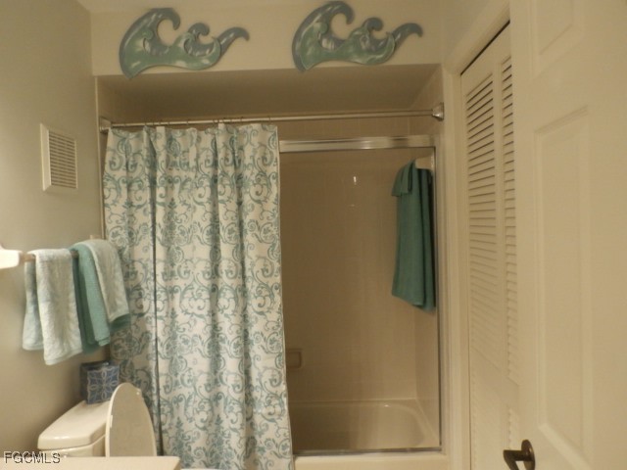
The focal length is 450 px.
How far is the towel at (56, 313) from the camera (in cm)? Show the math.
Opposite edges: (41, 248), (54, 364)
Actual size ≈ 39.1 cm
Size in the image = √((54 − 41)² + (364 − 248)²) = 117 px
Distance from the camera = focal length × actual size / size in the image = 450 × 39.1 / 117 = 150.4 cm
